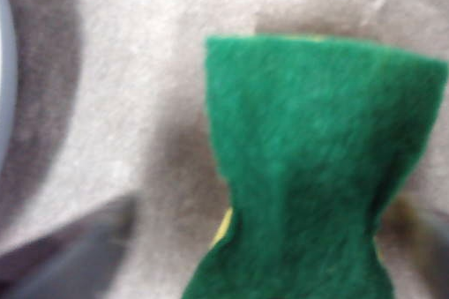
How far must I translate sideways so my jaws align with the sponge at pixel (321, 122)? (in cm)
Right: 1.3 cm.
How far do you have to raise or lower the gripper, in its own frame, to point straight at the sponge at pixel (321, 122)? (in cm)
Up: 3.7 cm.
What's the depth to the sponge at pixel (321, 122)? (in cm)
10.0 cm.
